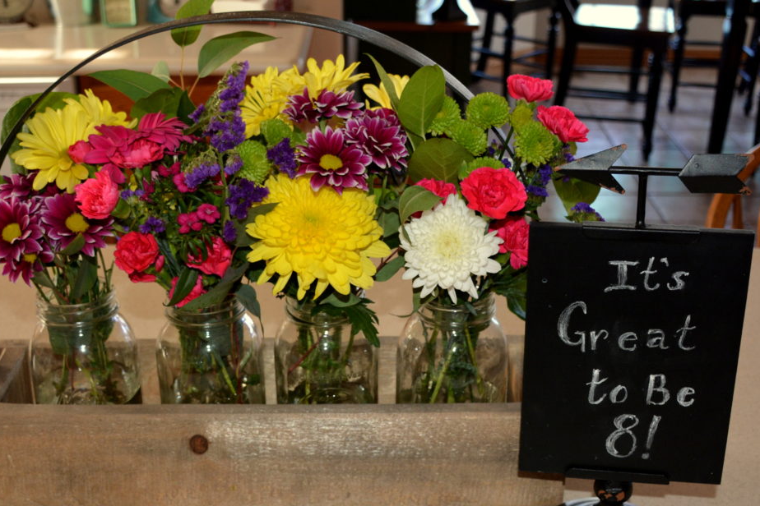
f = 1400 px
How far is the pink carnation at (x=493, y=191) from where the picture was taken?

3.8 ft

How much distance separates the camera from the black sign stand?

3.9 ft

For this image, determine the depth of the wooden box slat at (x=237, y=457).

4.1 ft

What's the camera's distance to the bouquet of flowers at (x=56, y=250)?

4.0 ft

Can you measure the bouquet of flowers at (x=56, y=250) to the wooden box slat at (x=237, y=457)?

0.8 ft

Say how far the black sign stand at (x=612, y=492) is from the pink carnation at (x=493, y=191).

0.9 ft

